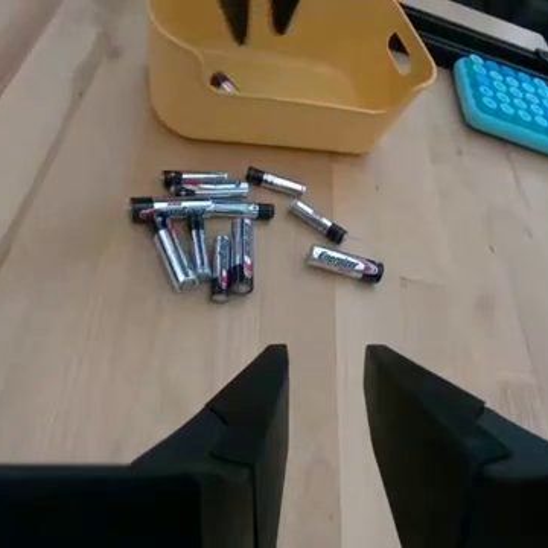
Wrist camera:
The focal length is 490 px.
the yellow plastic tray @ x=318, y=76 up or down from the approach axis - up
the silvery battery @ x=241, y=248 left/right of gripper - left
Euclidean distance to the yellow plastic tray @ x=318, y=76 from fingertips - 39.2 centimetres
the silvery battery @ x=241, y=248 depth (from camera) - 30.0 centimetres
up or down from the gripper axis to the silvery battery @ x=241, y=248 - down
